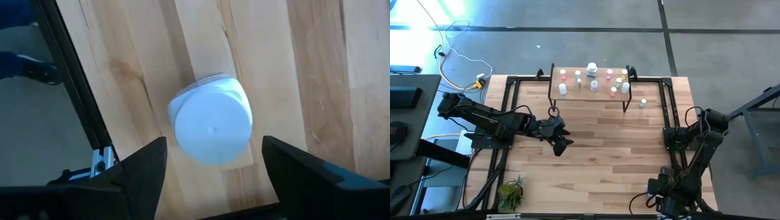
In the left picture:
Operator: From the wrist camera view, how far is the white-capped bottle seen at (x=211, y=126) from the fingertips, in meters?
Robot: 0.015 meters
